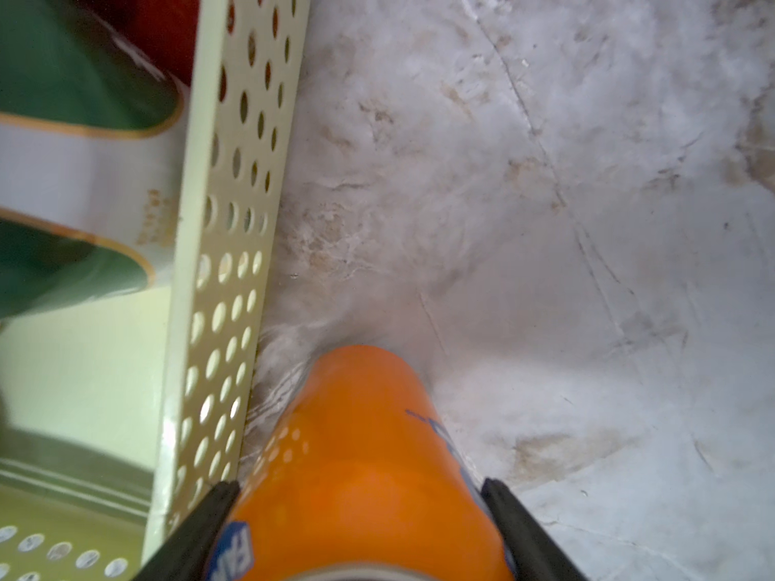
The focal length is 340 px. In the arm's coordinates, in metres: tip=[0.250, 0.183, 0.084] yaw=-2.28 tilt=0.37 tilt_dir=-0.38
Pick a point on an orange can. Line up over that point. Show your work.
Orange can: pixel (359, 512)
Spot straight below the gripper: (380, 398)
Offset right in the image ≈ 0.003 m
Offset up in the image ≈ 0.018 m (as if seen from straight overhead; perspective puts the point's pixel below the landing spot)
Image right, in the arm's axes = (cos(yaw), sin(yaw)) = (cos(-2.28), sin(-2.28)) = (-0.651, -0.759)
Image up, in the arm's axes = (-sin(yaw), cos(yaw)) = (0.759, -0.651)
Move = offset right × image right + offset up × image up = 0.003 × (-0.651, -0.759) + 0.018 × (0.759, -0.651) = (0.012, -0.014) m
Goal = tip + move = (0.250, 0.183) + (0.012, -0.014) = (0.262, 0.169) m
Length of the move = √(0.012² + (-0.014)²) = 0.018 m
Already lined up (within 0.02 m)? 0.018 < 0.02, so yes
